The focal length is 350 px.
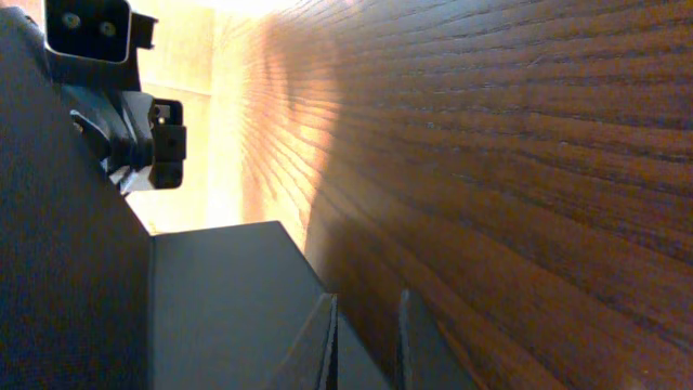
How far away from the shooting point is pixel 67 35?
20.4 centimetres

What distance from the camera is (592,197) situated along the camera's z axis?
0.269 feet

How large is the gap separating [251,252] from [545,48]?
16.9 cm

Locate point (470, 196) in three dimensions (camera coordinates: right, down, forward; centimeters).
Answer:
(4.2, 0.1, 11.6)

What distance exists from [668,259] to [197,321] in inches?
6.38

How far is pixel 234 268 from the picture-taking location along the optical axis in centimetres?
18.9

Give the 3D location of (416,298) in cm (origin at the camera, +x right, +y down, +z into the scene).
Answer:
(2.9, 4.2, 14.1)

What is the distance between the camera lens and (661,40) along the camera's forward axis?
71mm

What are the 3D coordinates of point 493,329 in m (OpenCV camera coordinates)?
(0.046, 0.042, 0.107)

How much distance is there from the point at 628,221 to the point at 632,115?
0.02 metres

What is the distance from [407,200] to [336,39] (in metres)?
0.12

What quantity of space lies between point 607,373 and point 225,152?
0.63 meters

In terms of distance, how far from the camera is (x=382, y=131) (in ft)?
0.54

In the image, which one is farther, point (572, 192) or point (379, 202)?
point (379, 202)

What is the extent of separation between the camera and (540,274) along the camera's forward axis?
0.307 ft

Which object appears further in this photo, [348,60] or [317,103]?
[317,103]

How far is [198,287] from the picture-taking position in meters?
0.17

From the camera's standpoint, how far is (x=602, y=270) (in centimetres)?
8.0

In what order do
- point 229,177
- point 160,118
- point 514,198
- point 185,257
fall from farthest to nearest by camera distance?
point 229,177, point 160,118, point 185,257, point 514,198

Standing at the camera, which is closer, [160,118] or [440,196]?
[440,196]

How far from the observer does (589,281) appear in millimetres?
83

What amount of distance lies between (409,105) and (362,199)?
5.6 cm

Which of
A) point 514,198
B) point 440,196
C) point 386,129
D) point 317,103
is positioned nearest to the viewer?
point 514,198
